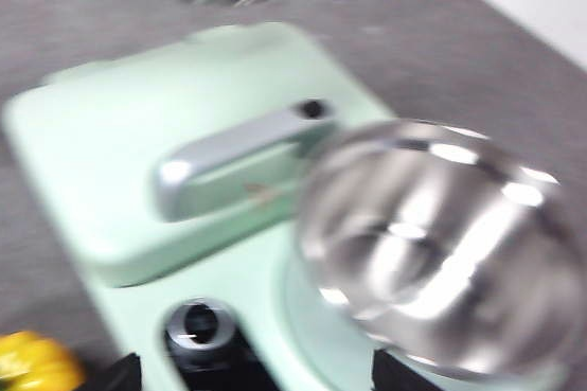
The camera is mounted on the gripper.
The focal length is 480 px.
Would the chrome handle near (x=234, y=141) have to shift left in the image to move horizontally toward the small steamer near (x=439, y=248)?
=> no
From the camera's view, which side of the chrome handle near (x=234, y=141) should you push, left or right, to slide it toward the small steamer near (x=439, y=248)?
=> left
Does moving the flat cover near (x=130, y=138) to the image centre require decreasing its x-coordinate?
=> no
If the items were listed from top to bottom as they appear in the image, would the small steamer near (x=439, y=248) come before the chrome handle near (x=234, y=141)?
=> no
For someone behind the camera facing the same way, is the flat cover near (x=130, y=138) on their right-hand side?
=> no
